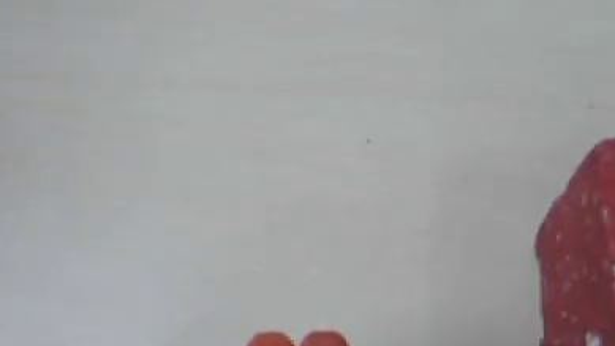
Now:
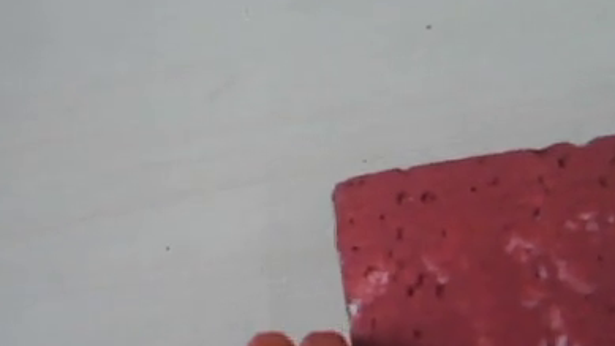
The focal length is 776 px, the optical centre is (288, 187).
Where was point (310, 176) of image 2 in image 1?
[529, 104]
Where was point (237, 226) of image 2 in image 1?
[444, 135]
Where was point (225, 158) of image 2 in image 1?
[440, 64]
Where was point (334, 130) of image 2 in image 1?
[561, 64]
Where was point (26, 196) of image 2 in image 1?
[224, 50]
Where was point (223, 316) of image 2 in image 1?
[417, 220]
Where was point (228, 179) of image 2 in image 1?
[441, 85]
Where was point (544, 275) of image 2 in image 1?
out of view
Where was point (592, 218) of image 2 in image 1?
out of view
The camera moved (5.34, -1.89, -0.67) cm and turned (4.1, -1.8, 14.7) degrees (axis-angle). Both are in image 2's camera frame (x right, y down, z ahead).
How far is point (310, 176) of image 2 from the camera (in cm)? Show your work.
In image 1: (529, 104)
Lens distortion: small
With the camera's turn undone = (529, 104) rotated by (-4.1, 1.8, -14.7) degrees = (532, 97)
Shift in x = 532 - 310 = 222 px
Pixels from centre = 532 - 288 = 244 px
Depth = (focal length * move right - pixels from centre * move ahead) / shift = (776 * 5.34 - 244 * (-0.67)) / 222 = (4143.84 - (-163.48)) / 222 = 4307.32 / 222 = 19.4 cm
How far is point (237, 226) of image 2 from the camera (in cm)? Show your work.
In image 1: (444, 135)
Lens distortion: small
With the camera's turn undone = (444, 135) rotated by (-4.1, 1.8, -14.7) degrees = (457, 149)
Shift in x = 457 - 237 = 220 px
Pixels from centre = 457 - 288 = 169 px
Depth = (focal length * move right - pixels from centre * move ahead) / shift = (776 * 5.34 - 169 * (-0.67)) / 220 = (4143.84 - (-113.23)) / 220 = 4257.07 / 220 = 19.4 cm
